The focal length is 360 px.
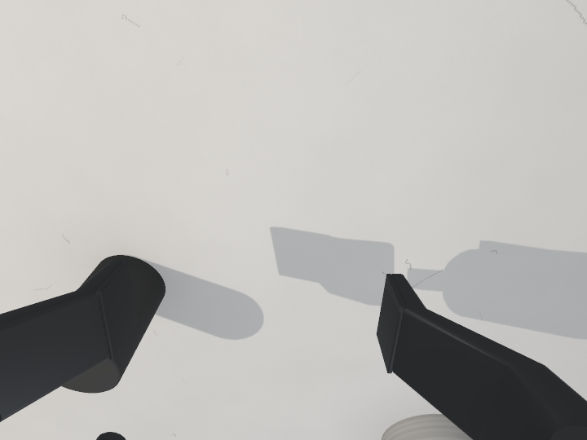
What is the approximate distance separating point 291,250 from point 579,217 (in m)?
0.112

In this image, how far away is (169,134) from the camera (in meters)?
0.132

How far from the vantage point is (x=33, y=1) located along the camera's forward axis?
11.2cm

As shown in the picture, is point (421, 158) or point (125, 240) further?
point (125, 240)

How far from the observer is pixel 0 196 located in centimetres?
15.2

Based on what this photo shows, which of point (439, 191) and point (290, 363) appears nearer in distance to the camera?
point (439, 191)

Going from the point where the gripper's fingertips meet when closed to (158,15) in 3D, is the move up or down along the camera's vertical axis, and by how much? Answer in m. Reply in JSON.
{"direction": "up", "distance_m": 0.088}

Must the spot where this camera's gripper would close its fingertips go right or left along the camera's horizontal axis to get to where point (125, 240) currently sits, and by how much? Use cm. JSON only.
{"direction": "left", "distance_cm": 6.3}

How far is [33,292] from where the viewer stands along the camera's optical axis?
0.183 m

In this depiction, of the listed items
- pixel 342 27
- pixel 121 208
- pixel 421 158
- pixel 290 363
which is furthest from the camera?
pixel 290 363

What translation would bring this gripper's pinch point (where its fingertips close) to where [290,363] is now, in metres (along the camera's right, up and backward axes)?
(0.010, -0.054, -0.083)

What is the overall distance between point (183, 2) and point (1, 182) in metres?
0.107

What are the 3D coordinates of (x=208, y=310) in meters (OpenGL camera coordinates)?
(-0.042, -0.045, -0.180)

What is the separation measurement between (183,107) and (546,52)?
11.6cm

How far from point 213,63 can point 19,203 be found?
10.6 cm

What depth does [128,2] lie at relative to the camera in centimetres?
11.0

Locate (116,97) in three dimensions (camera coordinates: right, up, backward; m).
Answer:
(-0.061, 0.043, -0.126)

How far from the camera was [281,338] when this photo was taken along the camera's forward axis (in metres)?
0.187

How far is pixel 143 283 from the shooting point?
158 mm

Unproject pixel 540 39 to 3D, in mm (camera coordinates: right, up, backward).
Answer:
(73, 53, -107)

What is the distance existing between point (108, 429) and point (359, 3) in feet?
0.963

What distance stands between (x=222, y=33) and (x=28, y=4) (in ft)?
0.200

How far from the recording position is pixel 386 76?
0.116 m

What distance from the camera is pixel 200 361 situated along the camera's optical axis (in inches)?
7.98

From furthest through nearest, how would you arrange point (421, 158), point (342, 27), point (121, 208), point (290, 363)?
point (290, 363) → point (121, 208) → point (421, 158) → point (342, 27)

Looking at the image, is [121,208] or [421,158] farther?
[121,208]

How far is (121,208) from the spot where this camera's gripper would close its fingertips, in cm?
7.6
